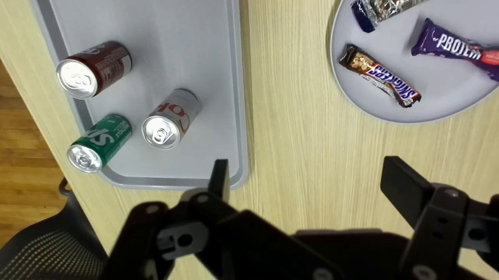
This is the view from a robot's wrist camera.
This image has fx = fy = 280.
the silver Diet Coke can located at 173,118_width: 2.1 inches
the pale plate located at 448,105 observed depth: 17.3 inches
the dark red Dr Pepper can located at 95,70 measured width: 2.3 inches
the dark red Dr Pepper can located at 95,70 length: 4.2 inches
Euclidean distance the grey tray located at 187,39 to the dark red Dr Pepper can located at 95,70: 5.4 inches
